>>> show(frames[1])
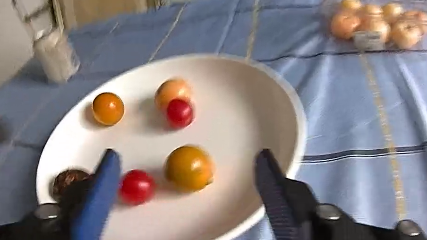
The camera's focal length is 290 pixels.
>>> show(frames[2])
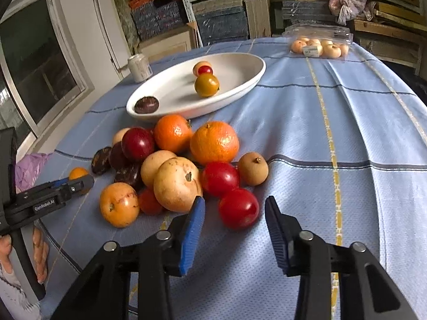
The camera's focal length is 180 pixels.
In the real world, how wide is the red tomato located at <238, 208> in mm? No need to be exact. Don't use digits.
twenty-nine millimetres
